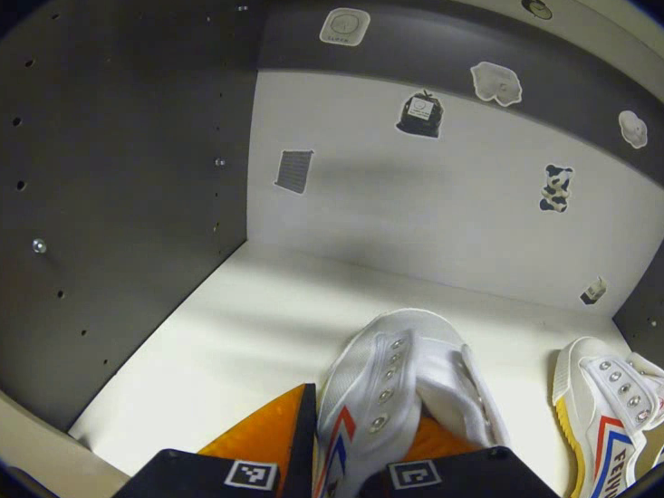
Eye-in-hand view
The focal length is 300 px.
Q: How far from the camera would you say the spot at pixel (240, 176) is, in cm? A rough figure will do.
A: 26 cm.
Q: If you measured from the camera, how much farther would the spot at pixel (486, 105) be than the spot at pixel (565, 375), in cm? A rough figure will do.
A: 3 cm.
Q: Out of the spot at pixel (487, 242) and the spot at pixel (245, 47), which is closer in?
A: The spot at pixel (245, 47).
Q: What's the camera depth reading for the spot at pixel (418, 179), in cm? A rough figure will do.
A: 23 cm.
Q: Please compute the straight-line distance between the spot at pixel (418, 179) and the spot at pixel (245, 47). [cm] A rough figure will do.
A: 20 cm.
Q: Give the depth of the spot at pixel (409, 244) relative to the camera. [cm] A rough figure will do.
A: 27 cm.
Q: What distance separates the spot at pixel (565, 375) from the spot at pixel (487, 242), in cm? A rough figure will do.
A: 16 cm.
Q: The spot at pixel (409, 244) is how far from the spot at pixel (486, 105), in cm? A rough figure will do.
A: 16 cm.
